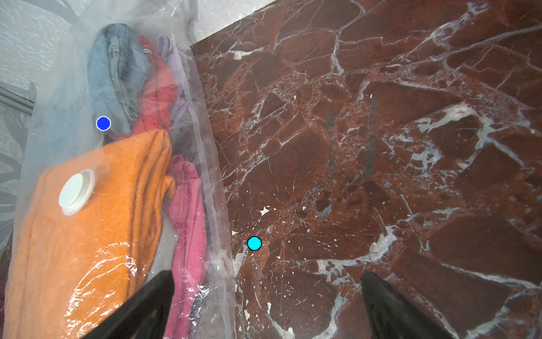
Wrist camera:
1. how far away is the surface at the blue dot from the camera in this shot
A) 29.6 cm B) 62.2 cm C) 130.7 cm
A
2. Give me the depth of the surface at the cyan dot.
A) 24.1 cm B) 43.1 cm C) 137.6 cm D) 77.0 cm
A
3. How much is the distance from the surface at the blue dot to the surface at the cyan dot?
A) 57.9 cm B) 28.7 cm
B
